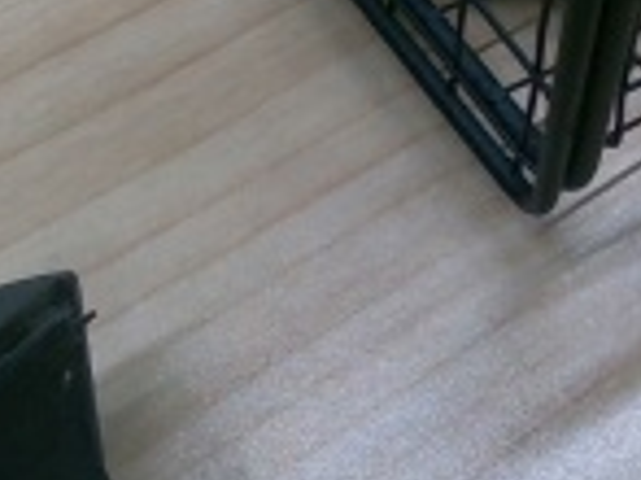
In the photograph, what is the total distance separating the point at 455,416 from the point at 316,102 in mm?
44

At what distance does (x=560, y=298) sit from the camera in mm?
104

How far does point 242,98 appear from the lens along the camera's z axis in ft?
0.400

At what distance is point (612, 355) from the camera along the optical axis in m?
0.100

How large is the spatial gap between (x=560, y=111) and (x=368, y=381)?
0.119 feet

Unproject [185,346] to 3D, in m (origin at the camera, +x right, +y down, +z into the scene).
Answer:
(-0.014, 0.012, 0.107)

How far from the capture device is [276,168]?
0.116 meters

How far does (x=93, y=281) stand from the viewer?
11.3 cm

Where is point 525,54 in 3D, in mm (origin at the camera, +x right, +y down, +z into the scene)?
(26, -24, 119)

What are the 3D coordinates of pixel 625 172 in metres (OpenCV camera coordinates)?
(0.037, -0.008, 0.110)

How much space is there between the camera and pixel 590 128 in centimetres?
8.7

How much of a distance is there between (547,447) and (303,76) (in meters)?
0.056

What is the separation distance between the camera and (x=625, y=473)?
3.69 inches

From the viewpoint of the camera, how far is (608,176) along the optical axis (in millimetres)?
110

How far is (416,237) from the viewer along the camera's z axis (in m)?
0.110

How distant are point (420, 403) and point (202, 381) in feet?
0.078

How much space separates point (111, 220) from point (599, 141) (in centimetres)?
5.8
